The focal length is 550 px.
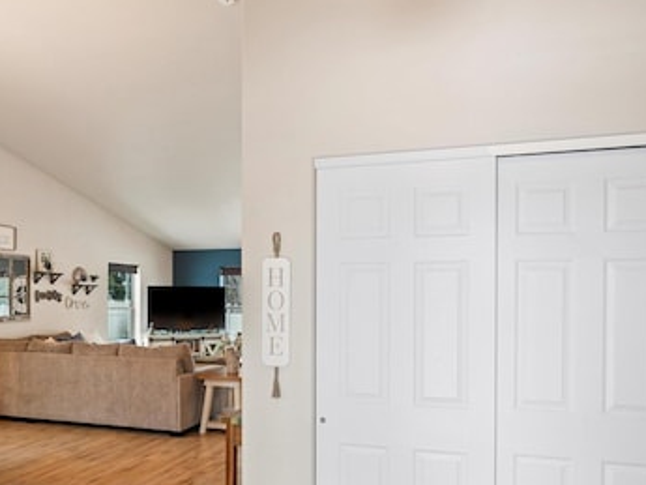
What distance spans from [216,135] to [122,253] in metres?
3.82

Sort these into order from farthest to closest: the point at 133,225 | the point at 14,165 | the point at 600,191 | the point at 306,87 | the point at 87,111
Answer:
the point at 133,225, the point at 14,165, the point at 87,111, the point at 306,87, the point at 600,191

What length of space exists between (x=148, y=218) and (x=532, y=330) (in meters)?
8.02

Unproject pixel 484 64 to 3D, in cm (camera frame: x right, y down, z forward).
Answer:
(61, -66, 216)

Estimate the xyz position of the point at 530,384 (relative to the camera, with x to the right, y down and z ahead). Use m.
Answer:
(0.79, 0.54, 2.04)

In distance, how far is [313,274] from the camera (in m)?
2.29

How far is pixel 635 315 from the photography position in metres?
1.95

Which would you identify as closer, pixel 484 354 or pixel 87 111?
pixel 484 354

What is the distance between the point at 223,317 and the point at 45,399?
398 centimetres

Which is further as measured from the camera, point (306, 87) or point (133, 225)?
point (133, 225)

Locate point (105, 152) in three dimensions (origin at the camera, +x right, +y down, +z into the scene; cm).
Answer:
(-270, -109, 702)

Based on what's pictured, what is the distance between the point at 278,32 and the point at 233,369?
379cm

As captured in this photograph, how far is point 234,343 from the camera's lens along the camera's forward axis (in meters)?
8.16

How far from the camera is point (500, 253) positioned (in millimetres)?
2108

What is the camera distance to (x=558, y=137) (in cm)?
206

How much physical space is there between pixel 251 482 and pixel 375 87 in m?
1.73

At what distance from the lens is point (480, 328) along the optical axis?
2.08 metres

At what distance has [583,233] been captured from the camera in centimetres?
202

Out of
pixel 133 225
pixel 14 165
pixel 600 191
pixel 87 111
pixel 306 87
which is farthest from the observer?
pixel 133 225

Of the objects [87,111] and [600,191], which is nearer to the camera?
[600,191]

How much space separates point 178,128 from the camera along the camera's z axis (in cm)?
629

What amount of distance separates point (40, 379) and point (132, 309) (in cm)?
380

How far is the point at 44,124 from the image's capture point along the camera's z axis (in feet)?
21.4
